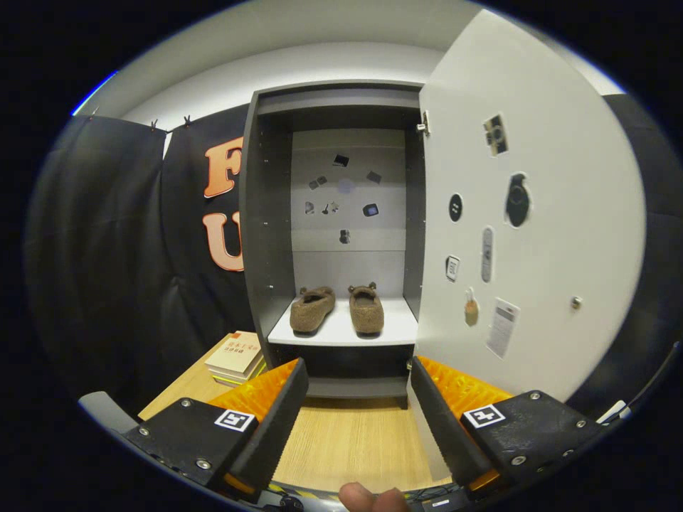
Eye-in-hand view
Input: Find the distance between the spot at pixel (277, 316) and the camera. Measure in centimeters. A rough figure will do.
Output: Around 56 cm
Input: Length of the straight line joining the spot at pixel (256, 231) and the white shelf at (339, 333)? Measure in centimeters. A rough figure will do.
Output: Around 31 cm
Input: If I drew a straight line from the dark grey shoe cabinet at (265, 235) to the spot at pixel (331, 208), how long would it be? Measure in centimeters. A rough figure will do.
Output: Around 26 cm
